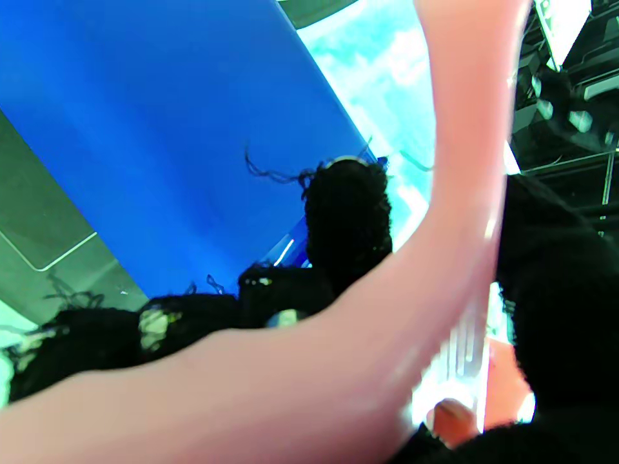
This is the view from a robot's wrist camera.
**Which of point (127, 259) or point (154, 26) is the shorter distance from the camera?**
point (154, 26)

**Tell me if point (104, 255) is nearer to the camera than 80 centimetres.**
yes

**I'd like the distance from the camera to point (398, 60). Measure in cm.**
approx. 85.3 centimetres

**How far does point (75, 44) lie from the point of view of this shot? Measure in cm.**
approx. 18.1 centimetres

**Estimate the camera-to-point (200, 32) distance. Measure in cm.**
approx. 22.8 centimetres

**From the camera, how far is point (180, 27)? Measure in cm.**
approx. 21.9 centimetres

